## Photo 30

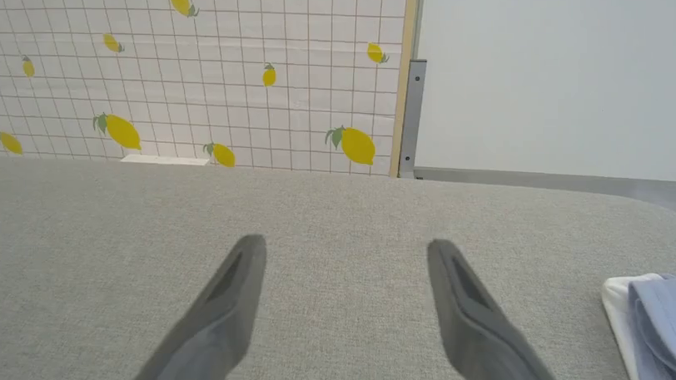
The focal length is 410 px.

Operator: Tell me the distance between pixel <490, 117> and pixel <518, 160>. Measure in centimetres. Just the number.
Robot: 15.2
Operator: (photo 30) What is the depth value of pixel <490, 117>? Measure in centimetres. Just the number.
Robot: 106.7
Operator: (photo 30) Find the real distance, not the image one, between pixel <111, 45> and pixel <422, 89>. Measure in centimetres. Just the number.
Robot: 71.8
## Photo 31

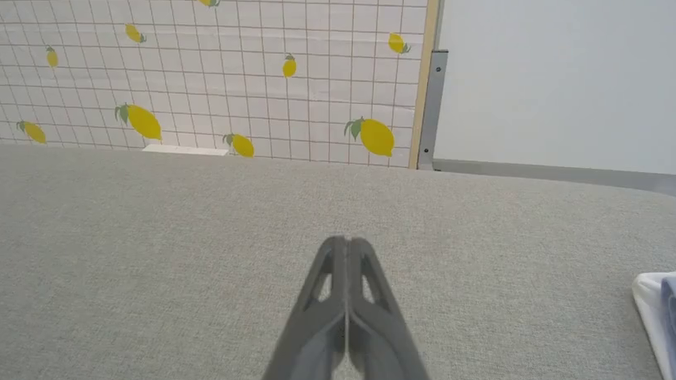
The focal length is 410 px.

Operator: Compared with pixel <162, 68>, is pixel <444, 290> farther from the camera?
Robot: no
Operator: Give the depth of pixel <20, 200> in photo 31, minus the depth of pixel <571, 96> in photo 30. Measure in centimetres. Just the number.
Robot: -63.6
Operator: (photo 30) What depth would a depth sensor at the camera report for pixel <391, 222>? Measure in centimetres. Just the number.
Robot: 39.0
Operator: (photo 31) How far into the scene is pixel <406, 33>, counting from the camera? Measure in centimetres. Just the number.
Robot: 86.7
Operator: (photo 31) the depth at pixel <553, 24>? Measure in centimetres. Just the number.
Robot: 94.9
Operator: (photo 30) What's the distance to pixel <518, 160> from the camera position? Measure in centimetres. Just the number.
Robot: 112.2
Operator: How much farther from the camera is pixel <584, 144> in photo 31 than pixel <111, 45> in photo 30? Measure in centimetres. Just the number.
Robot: 15.8
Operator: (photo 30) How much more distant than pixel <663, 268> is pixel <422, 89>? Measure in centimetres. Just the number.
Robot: 64.7
